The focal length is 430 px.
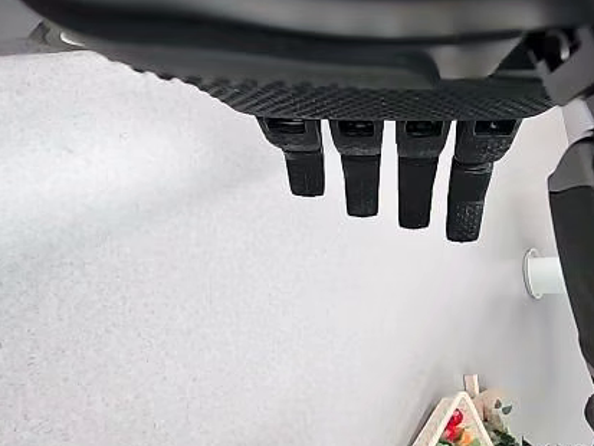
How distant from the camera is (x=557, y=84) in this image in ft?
0.20

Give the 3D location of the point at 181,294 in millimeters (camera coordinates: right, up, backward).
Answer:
(-179, -115, -742)

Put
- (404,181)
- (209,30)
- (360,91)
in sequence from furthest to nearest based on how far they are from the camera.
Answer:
(404,181), (360,91), (209,30)

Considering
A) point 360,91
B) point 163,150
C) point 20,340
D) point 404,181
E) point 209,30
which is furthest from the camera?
point 163,150

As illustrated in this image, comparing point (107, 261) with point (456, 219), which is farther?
point (107, 261)

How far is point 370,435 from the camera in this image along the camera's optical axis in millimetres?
972

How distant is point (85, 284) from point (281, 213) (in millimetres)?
375

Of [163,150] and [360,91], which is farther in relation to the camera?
[163,150]

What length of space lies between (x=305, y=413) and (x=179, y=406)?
0.882 feet

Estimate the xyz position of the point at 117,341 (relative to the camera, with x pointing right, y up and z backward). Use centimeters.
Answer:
(-24.6, -16.8, -66.4)

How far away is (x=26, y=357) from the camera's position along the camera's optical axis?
0.59 m

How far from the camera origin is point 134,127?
74.2cm

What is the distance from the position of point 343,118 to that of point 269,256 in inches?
30.47

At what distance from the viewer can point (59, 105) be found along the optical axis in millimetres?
677

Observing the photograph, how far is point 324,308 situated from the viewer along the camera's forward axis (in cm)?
94.9

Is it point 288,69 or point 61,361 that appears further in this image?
point 61,361

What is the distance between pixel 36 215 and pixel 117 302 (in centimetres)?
15.0

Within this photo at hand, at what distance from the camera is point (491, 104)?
84mm

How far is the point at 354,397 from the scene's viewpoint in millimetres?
959

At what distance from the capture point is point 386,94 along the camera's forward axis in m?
0.09

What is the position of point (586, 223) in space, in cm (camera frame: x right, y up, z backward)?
(5.1, 0.0, -6.9)

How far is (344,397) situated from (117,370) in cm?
48.2

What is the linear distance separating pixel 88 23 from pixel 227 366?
762 millimetres
